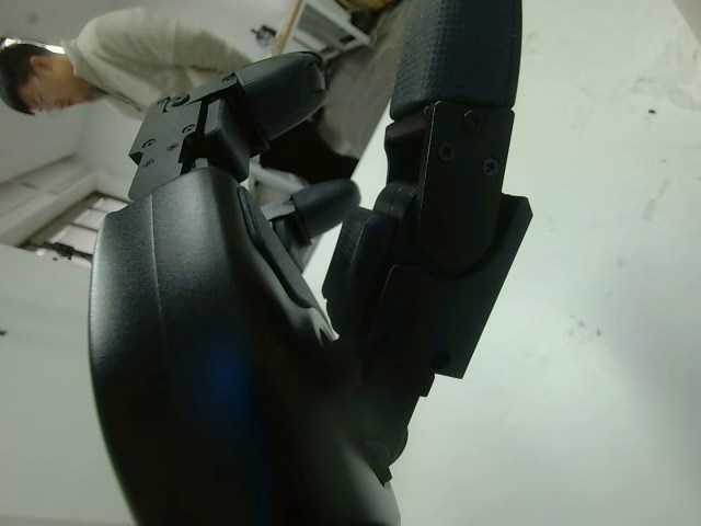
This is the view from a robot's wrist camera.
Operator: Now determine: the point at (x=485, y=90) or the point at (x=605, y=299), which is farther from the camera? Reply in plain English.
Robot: Measured from the camera, the farther of the point at (x=485, y=90) and the point at (x=605, y=299) is the point at (x=605, y=299).
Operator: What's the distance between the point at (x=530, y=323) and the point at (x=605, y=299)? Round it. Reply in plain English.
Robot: The direct distance between the point at (x=530, y=323) and the point at (x=605, y=299) works out to 4 cm.
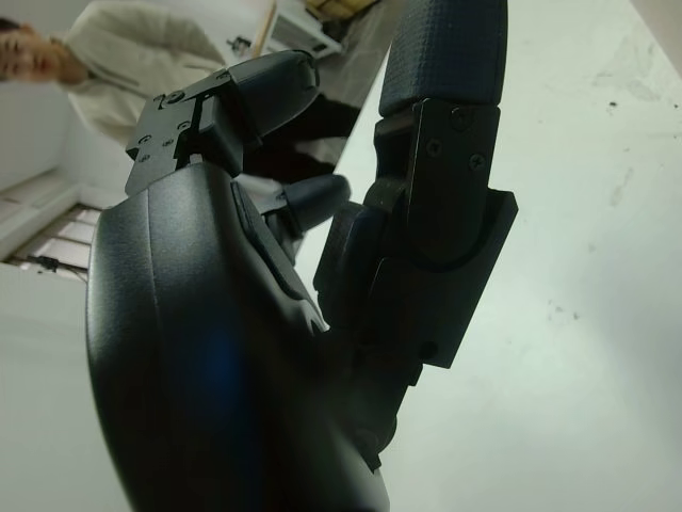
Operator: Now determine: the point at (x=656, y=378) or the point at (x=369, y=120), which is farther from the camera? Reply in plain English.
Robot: Measured from the camera, the farther of the point at (x=656, y=378) and the point at (x=369, y=120) is the point at (x=369, y=120).
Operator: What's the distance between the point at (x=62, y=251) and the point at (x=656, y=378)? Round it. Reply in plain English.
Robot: The direct distance between the point at (x=62, y=251) and the point at (x=656, y=378) works out to 355 cm.
